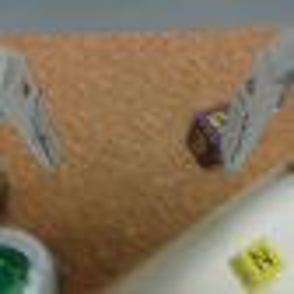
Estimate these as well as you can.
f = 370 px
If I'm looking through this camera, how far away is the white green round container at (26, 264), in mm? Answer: Roughly 206 millimetres from the viewpoint.
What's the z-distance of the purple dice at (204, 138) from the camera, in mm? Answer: Maybe 284 millimetres.
